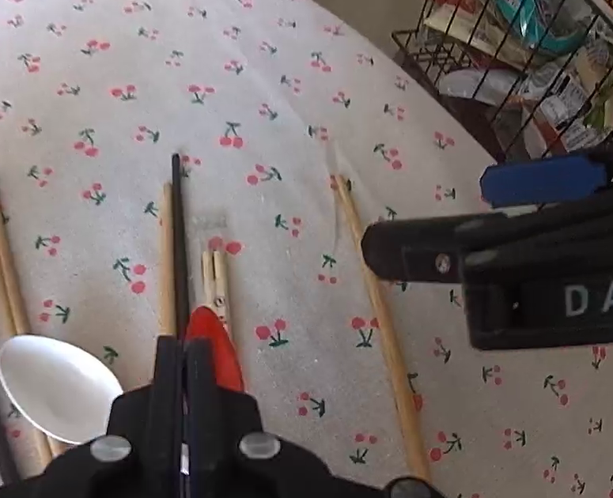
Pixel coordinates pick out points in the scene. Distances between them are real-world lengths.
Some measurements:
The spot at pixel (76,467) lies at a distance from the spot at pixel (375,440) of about 15 cm.
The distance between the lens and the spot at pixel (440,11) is 44 cm.
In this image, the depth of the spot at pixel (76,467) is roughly 7 cm.
